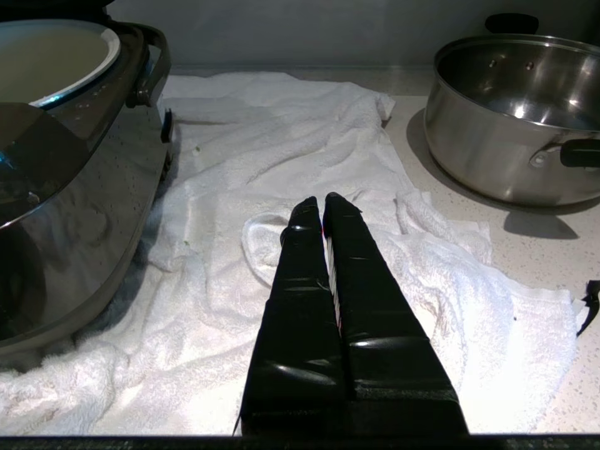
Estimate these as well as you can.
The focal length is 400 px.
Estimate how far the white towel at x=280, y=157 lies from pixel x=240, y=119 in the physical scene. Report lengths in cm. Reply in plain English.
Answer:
approx 10.6 centimetres
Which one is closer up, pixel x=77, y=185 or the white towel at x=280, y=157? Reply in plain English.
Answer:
It's pixel x=77, y=185.
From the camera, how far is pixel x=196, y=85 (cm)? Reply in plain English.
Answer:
Roughly 62.5 centimetres.
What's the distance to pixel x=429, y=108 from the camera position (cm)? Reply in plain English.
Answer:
Roughly 51.4 centimetres.
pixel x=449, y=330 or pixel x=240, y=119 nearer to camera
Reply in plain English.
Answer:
Pixel x=449, y=330, it seems.
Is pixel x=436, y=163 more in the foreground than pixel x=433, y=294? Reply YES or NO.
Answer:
NO
